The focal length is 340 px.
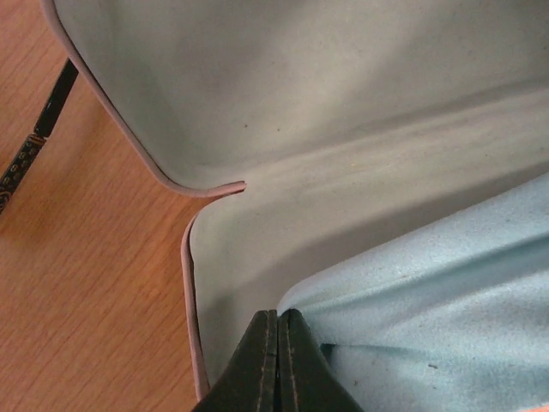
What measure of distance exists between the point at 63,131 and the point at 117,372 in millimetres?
96

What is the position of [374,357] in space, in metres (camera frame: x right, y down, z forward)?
(0.029, 0.043, 0.095)

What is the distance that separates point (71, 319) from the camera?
128mm

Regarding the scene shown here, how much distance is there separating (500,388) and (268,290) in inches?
2.65

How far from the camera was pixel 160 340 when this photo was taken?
0.395 feet

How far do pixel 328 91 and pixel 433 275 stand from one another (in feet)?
0.22

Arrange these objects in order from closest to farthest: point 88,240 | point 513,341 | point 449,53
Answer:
1. point 513,341
2. point 449,53
3. point 88,240

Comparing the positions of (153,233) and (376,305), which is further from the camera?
(153,233)

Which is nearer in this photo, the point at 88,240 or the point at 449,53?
the point at 449,53

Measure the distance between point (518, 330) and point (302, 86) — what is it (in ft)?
0.31

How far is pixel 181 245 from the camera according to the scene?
4.77 inches

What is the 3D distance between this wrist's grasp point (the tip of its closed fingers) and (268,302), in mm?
15

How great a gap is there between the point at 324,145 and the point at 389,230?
0.113 feet

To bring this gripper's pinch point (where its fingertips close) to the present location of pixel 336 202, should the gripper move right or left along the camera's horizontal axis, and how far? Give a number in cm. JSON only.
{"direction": "right", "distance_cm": 2.0}

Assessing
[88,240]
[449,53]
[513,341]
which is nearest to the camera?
[513,341]

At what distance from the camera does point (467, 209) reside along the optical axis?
0.313 feet

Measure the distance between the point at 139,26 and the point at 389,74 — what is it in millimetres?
93

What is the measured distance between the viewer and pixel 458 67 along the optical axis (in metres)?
0.11

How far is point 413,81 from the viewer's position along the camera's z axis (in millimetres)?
109

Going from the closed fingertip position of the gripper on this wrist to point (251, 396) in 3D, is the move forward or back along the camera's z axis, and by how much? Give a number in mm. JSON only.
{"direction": "back", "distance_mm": 41}

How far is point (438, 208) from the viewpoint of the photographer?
0.331 feet

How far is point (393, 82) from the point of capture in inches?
4.31

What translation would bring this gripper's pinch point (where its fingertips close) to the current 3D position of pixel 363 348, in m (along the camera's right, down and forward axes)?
(0.025, 0.006, 0.001)

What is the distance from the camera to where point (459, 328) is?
8.8 cm

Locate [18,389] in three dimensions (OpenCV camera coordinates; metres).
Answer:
(-0.099, 0.071, 0.130)

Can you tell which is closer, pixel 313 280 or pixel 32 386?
pixel 313 280

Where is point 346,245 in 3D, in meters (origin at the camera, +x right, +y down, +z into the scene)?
(0.024, 0.012, 0.105)
